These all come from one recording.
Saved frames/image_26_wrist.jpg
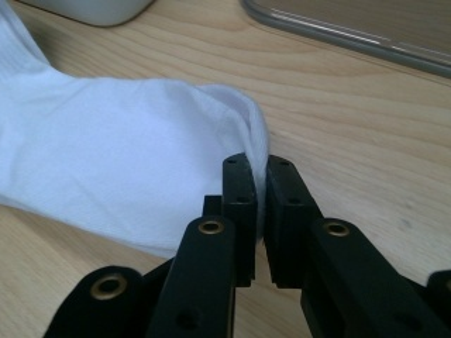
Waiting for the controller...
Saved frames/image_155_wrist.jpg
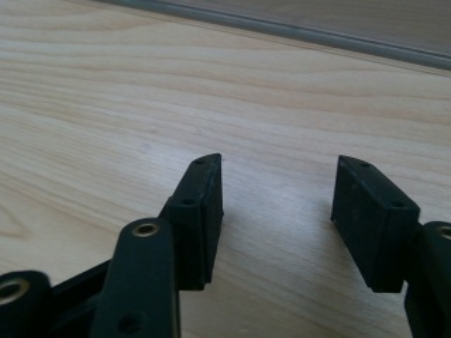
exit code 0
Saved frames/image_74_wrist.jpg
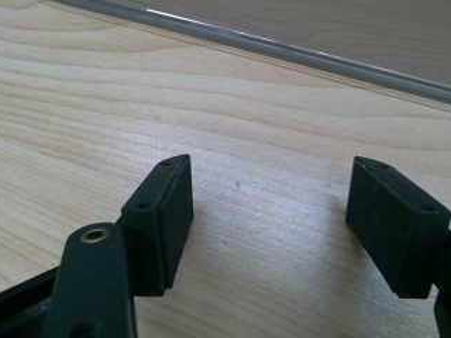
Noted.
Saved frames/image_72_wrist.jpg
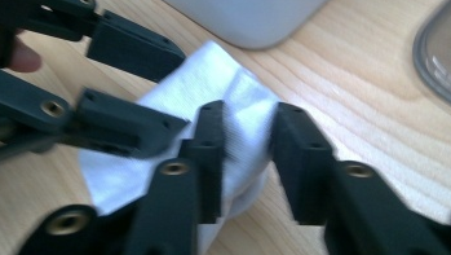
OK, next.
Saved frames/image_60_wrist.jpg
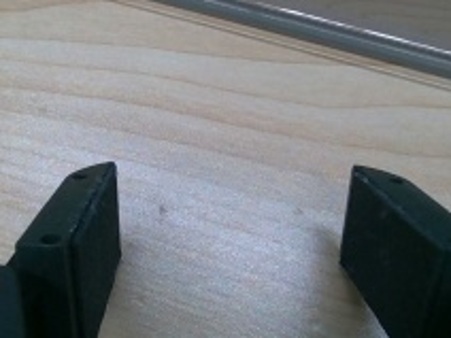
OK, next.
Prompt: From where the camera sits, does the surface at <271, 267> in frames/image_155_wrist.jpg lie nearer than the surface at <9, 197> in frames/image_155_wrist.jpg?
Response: yes

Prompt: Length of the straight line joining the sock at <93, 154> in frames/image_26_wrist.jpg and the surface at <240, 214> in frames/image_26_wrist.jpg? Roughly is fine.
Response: 12 cm

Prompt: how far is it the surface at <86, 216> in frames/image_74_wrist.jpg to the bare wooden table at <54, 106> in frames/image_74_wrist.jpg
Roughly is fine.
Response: 6 cm

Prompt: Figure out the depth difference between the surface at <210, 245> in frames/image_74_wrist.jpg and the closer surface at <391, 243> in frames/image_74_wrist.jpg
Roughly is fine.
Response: 3 cm

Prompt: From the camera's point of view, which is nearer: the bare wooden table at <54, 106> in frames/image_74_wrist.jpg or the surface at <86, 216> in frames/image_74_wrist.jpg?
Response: the surface at <86, 216> in frames/image_74_wrist.jpg

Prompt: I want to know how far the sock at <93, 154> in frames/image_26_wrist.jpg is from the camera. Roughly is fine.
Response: 17 cm

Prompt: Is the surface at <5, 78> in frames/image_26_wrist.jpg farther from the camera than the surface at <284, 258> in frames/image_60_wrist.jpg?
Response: yes

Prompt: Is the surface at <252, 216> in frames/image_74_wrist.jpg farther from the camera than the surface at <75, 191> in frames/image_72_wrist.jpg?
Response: no

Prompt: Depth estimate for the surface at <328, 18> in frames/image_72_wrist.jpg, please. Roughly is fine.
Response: 18 cm

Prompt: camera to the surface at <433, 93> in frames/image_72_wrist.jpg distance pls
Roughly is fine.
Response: 15 cm

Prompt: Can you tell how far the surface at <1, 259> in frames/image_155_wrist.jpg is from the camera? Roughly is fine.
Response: 12 cm

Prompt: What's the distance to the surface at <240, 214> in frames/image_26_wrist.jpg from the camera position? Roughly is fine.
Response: 8 cm

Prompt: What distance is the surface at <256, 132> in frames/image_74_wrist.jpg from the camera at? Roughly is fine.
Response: 13 cm

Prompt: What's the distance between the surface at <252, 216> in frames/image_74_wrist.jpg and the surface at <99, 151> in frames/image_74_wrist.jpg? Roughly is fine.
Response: 7 cm

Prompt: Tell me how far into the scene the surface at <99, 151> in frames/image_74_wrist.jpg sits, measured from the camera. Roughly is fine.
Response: 13 cm

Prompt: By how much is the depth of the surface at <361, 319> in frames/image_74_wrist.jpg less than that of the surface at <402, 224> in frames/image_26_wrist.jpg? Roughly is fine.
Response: 3 cm

